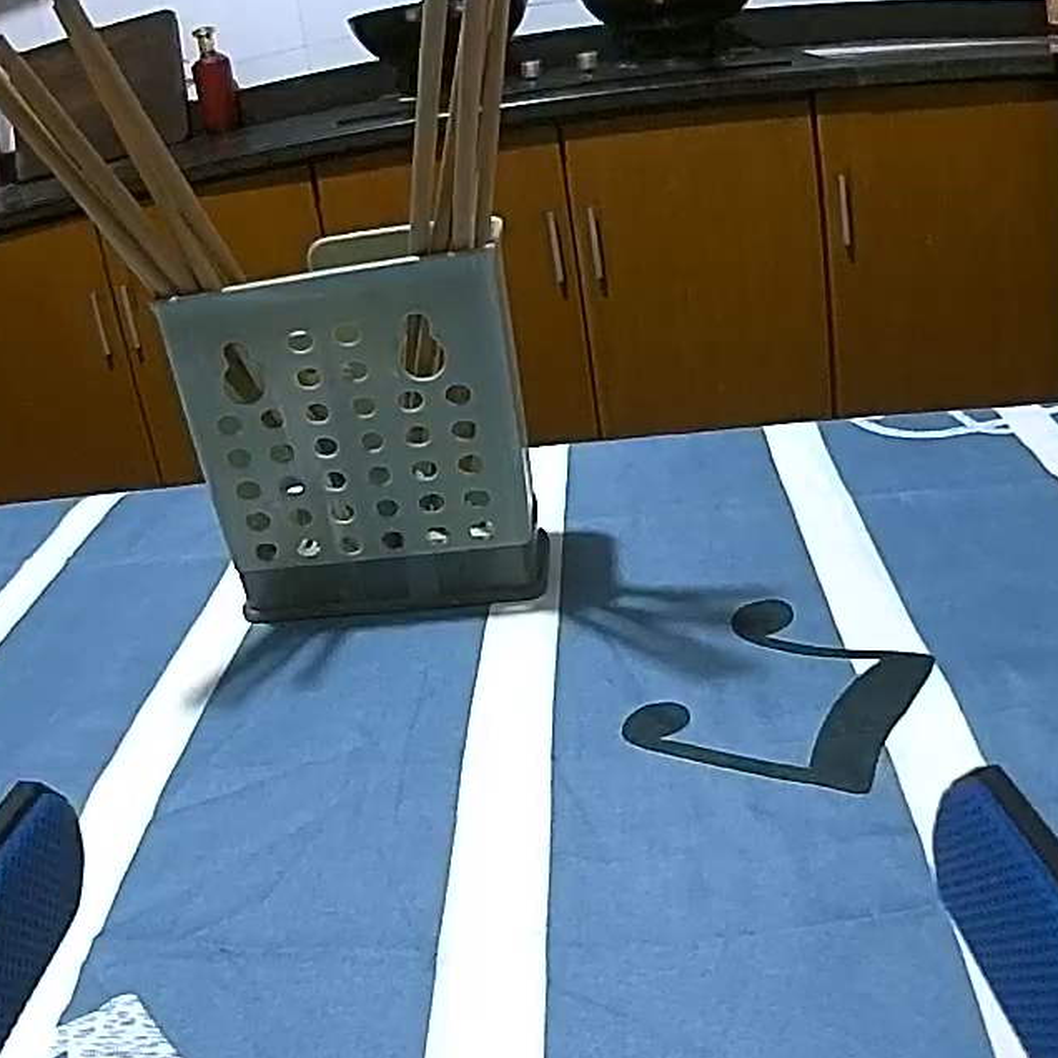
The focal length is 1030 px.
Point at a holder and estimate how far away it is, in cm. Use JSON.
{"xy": [368, 486], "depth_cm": 39.8}
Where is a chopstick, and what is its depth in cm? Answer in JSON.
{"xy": [202, 247], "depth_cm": 35.9}
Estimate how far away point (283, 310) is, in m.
0.363
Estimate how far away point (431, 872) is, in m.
0.276
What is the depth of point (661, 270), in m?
1.515
